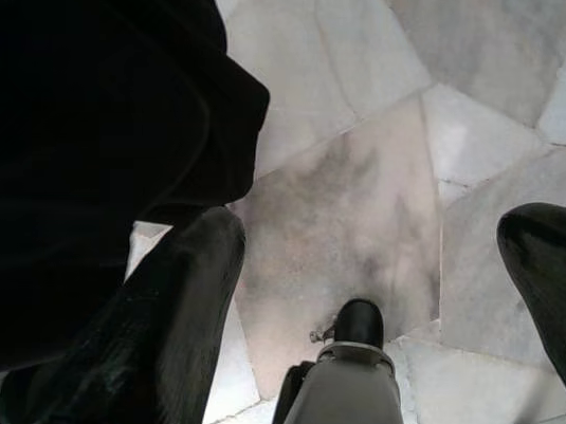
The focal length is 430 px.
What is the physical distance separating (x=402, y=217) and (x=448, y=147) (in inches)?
4.75

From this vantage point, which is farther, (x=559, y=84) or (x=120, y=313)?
(x=559, y=84)

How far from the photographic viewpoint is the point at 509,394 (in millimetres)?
568

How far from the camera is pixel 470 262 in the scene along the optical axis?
1.924ft

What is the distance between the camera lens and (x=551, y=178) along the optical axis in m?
0.581

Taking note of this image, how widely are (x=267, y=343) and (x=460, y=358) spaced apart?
27.7 cm

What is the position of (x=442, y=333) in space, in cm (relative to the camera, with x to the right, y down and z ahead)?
(22.5, 17.1, 58.9)

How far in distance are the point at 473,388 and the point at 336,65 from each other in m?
0.508

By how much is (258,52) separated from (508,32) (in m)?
0.371

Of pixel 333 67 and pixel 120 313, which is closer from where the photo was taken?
pixel 120 313

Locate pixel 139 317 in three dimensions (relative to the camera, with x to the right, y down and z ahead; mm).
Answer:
(-20, 15, 61)

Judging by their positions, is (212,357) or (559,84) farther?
(559,84)

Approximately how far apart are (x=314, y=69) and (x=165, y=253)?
0.620 metres

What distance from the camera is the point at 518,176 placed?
0.587 m

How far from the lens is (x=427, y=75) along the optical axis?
618 millimetres

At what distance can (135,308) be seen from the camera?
0.206 feet

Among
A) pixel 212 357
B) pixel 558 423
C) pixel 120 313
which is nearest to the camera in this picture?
pixel 120 313

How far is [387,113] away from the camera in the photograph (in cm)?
62.2

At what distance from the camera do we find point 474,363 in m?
0.579

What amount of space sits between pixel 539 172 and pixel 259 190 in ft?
1.319

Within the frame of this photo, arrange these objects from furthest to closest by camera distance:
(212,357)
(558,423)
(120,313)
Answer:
1. (558,423)
2. (212,357)
3. (120,313)

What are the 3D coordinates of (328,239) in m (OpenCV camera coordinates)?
(0.067, 0.040, 0.622)

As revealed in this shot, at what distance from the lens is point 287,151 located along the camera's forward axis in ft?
2.106
